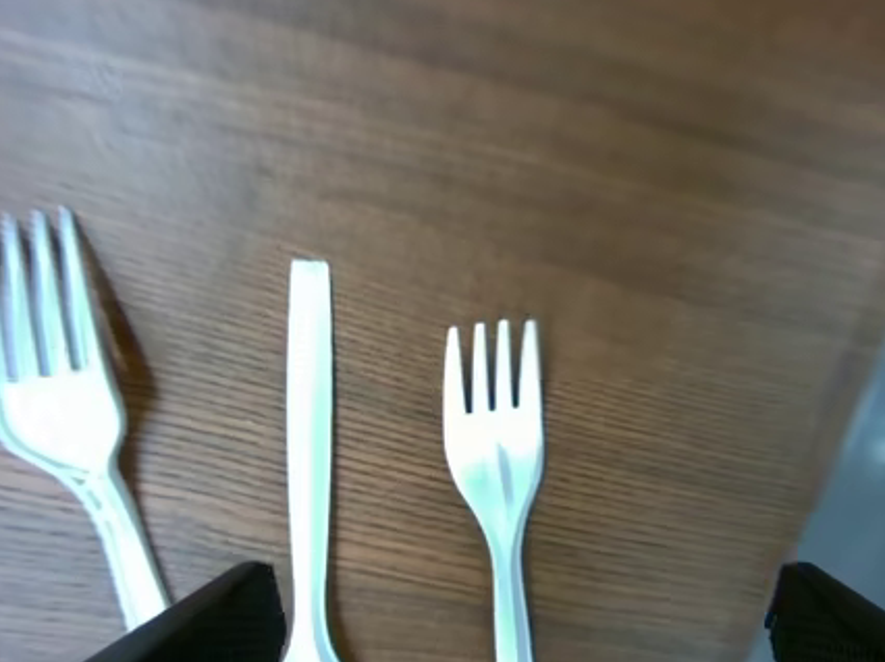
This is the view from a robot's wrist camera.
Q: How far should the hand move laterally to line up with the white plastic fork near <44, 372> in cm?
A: The arm's lateral step to align the jaws with the white plastic fork near <44, 372> is 11.6 centimeters left.
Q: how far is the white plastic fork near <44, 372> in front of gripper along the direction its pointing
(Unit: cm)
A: Ignoring sideways offset, the white plastic fork near <44, 372> is ahead of the fingertips along the gripper's axis by 7.1 centimeters.
